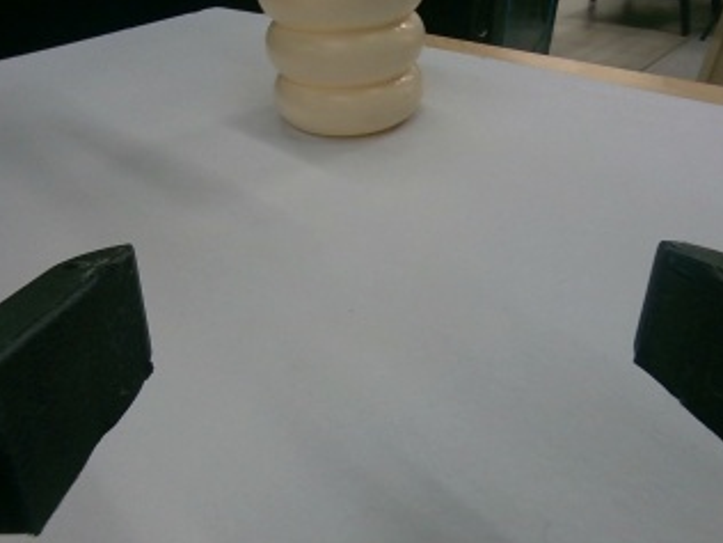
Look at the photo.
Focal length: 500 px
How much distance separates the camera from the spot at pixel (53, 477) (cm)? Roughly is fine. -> Somewhere near 6 centimeters.
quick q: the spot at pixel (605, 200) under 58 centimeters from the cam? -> yes
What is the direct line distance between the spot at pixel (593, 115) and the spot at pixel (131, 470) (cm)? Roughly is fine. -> About 34 centimeters apart.
